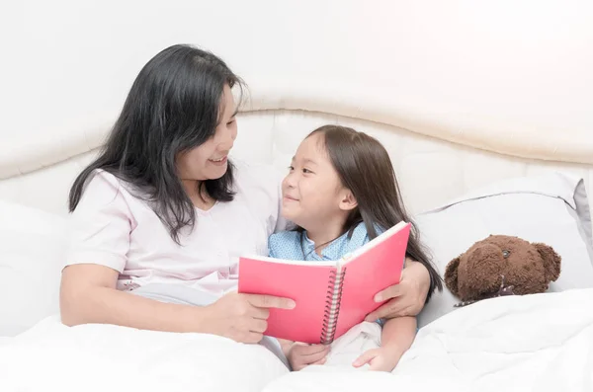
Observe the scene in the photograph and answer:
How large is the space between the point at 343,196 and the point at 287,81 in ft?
1.37

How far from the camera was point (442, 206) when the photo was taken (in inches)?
57.5

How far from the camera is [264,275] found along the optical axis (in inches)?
40.0

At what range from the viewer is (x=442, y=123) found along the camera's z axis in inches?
62.1

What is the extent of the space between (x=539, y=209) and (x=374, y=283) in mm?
471

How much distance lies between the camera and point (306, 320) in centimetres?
110

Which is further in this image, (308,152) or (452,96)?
(452,96)

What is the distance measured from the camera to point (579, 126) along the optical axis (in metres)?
1.61

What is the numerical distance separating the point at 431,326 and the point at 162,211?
499 millimetres

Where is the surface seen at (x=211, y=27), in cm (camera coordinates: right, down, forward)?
(-21, -41, 169)

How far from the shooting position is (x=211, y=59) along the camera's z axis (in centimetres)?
127

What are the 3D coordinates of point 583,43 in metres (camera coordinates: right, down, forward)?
(0.66, -0.35, 1.61)

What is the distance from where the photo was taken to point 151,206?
123 centimetres

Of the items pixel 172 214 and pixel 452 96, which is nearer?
pixel 172 214

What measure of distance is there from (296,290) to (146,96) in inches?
18.1

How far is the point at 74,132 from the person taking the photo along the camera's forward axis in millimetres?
1617

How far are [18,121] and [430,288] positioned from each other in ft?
3.52

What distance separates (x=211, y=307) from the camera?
1093mm

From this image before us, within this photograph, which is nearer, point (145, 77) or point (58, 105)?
point (145, 77)

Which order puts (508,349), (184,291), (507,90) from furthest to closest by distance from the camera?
(507,90) > (184,291) > (508,349)

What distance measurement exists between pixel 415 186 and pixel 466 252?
0.38 m

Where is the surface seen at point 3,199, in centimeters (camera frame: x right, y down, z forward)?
(-63, 1, 151)

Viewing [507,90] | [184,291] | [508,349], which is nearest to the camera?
[508,349]
